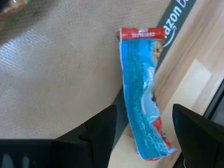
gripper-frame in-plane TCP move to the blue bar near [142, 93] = 0.1 in to the left / 0.2 in up
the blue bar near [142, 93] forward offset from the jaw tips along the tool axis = 0.8 in
